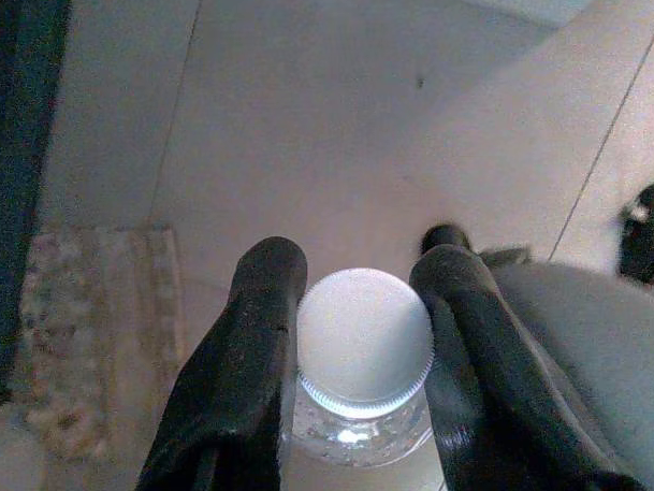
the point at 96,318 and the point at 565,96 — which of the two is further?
the point at 96,318

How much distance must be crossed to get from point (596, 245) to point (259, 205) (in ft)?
1.55

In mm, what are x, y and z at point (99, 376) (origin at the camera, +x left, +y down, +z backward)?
(371, 214, -709)

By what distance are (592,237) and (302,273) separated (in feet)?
2.03

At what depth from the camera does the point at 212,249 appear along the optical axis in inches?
26.23

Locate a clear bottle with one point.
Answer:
[358,391]

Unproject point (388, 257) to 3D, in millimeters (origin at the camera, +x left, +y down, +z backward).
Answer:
(-88, 17, -632)

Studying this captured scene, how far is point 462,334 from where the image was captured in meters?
0.08

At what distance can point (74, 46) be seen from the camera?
0.64m

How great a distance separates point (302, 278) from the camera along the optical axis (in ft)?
0.32

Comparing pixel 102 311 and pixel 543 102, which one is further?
pixel 102 311

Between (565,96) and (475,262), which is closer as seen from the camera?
(475,262)

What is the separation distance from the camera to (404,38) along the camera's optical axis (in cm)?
58.3

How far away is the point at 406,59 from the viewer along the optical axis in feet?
1.93

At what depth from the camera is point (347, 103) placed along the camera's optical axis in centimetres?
60.7

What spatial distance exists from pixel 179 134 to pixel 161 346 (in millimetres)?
328

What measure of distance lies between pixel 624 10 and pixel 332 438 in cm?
67.6

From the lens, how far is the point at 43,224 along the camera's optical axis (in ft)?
2.24
